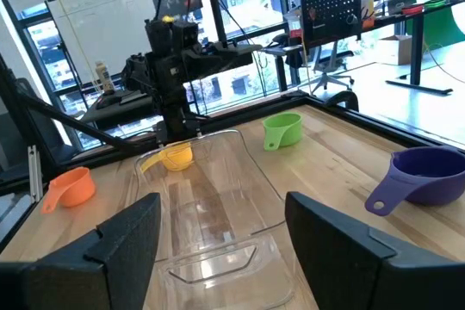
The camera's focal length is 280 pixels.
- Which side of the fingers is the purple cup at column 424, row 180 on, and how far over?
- Maybe 24.1 cm to the right.
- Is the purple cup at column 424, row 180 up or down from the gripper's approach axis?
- It's down in the gripper's frame.
